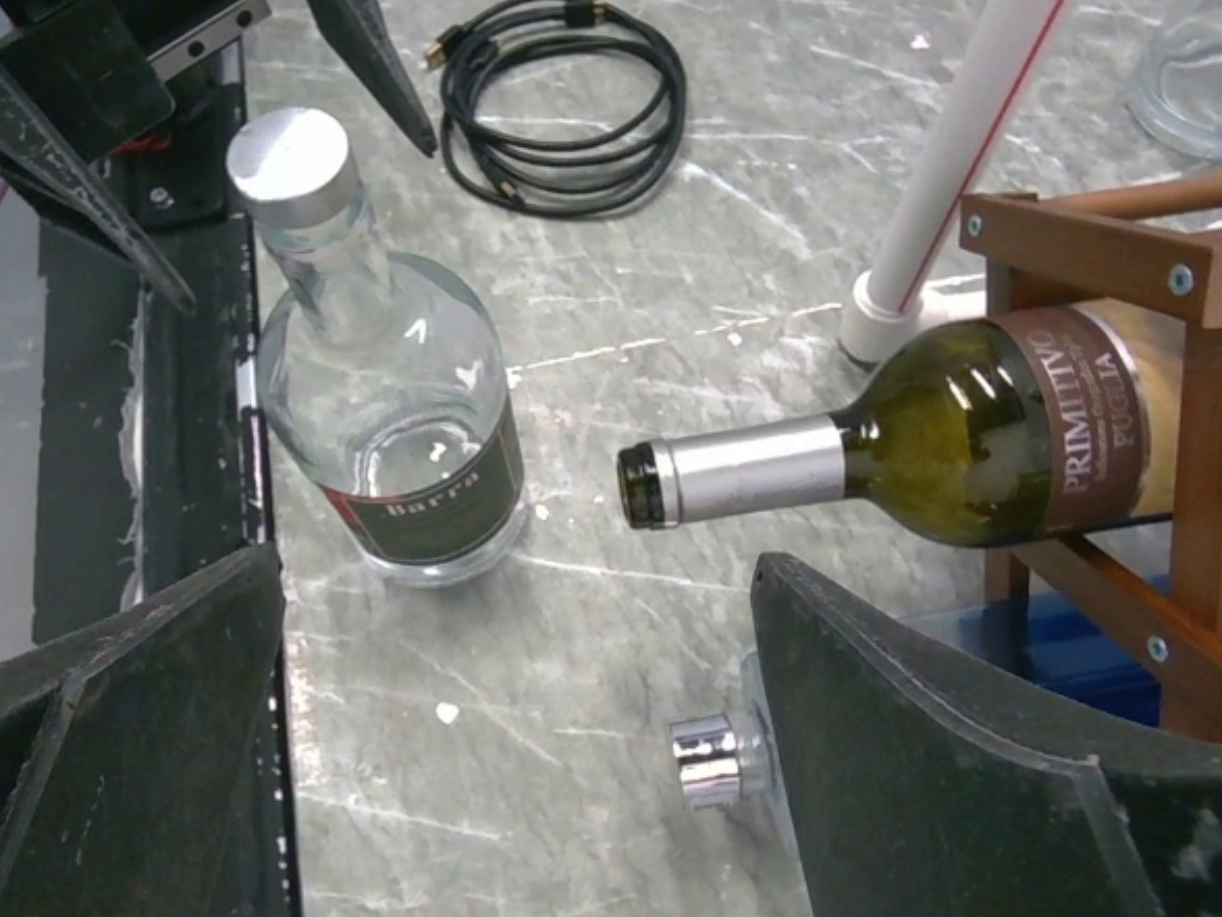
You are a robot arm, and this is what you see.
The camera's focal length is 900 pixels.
<question>What would you say the width of the chrome bottle cap at <287, 163> is (cm)? A rough figure will do. Answer in a sentence.</question>
<answer>Side to side, the width of the chrome bottle cap at <287, 163> is about 3 cm.</answer>
<question>Which is further into the scene, the chrome bottle cap at <287, 163> or the white pipe at <961, 132>? Answer in a sentence.</question>
<answer>As for the chrome bottle cap at <287, 163> and the white pipe at <961, 132>, the farther away is the white pipe.</answer>
<question>How far is the white pipe at <961, 132> away from the chrome bottle cap at <287, 163> (cm)? A rough figure will do. Answer in a sentence.</question>
<answer>A straight line from the white pipe at <961, 132> to the chrome bottle cap at <287, 163> would be 24 cm long.</answer>
